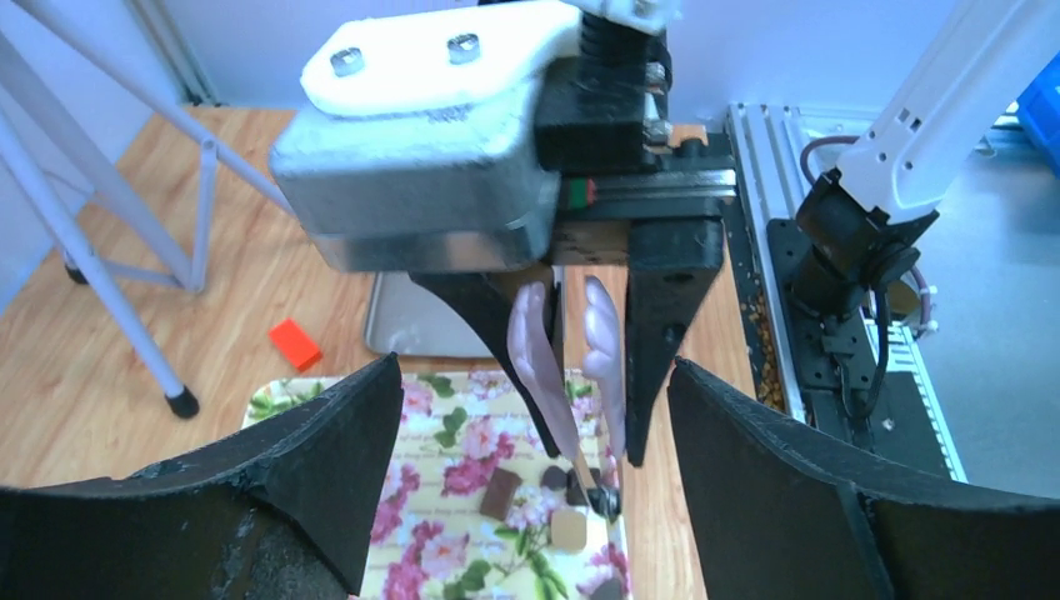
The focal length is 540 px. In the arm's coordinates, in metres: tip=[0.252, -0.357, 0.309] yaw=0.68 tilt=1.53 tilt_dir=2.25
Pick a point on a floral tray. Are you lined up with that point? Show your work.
Floral tray: at (446, 555)
Spot straight below the gripper: (534, 368)
Gap right in the picture: about -0.072 m
Gap up in the picture: about 0.012 m, after correcting for the viewing angle (in raw pixels, the point is below the landing spot)
Picture right, in the arm's axes = (cos(yaw), sin(yaw)) = (cos(0.68), sin(0.68)) = (0.778, 0.629)
Picture up, in the arm's axes = (-sin(yaw), cos(yaw)) = (-0.629, 0.778)
Move = gap right * picture right + gap up * picture up = -0.072 * (0.778, 0.629) + 0.012 * (-0.629, 0.778) = (-0.064, -0.036) m
Goal = tip + move = (0.252, -0.357) + (-0.064, -0.036) = (0.188, -0.393) m
Distance to move = sqrt((-0.064)^2 + (-0.036)^2) = 0.073 m
Lined up (within 0.02 m)? 0.073 >= 0.02, so no
